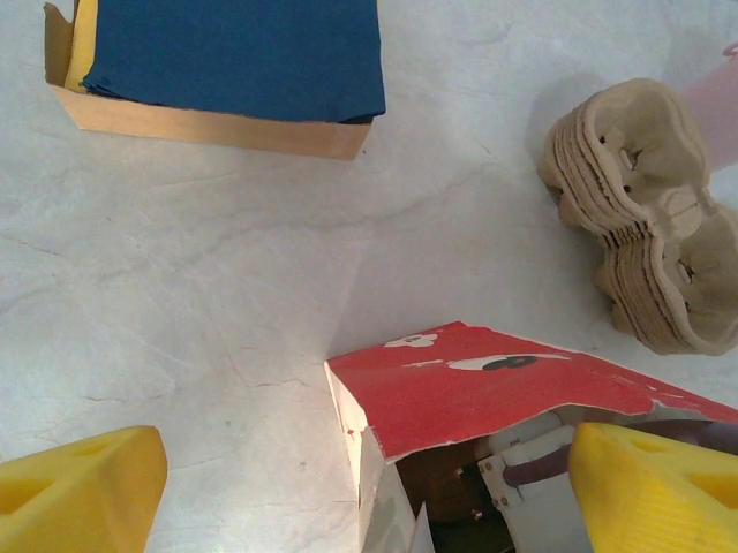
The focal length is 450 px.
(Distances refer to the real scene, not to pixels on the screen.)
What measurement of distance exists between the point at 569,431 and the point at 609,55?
1.407 ft

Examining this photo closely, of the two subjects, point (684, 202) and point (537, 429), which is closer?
point (537, 429)

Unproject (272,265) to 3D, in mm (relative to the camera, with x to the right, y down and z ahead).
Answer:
(-68, -9, 342)

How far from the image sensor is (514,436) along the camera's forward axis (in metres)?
0.204

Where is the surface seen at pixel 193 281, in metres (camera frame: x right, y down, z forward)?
(-0.122, 0.003, 0.326)

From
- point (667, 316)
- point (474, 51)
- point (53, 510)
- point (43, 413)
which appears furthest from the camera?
point (474, 51)

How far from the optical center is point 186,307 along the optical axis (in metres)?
0.322

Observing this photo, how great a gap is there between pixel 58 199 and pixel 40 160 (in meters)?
0.031

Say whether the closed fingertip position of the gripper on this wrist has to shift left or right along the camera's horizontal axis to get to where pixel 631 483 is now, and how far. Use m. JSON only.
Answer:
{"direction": "right", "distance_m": 0.043}

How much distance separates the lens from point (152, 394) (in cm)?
30.7

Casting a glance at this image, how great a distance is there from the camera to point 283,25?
0.338m

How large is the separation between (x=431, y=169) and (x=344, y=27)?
131 mm

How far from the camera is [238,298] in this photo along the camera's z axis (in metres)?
0.332

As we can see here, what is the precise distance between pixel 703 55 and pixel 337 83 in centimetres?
44.8

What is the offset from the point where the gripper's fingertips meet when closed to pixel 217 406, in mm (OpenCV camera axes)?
(-102, 55, 223)

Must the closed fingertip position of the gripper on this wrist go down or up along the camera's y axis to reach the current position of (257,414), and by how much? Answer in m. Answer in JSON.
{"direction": "down", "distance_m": 0.062}

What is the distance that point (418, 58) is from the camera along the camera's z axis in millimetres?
407

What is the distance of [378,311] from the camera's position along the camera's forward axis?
357mm

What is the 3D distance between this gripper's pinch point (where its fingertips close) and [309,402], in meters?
0.249

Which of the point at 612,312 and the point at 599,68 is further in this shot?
the point at 599,68

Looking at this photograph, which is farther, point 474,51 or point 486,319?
point 474,51

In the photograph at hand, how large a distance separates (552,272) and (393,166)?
170mm

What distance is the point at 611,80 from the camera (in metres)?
0.459

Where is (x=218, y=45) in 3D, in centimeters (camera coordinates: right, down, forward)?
(-10.4, -16.8, 32.5)

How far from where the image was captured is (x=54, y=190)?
31.4 centimetres

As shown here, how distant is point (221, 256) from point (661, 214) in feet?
1.079

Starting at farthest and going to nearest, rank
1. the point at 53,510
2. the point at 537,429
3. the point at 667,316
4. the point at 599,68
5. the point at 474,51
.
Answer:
the point at 599,68 > the point at 474,51 > the point at 667,316 > the point at 537,429 > the point at 53,510
